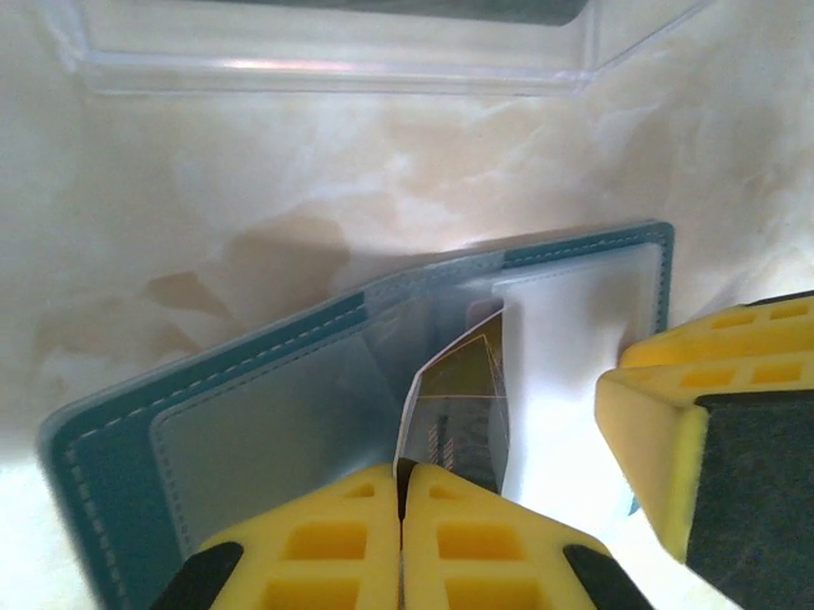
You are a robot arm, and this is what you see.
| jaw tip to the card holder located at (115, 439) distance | 5.7cm. |
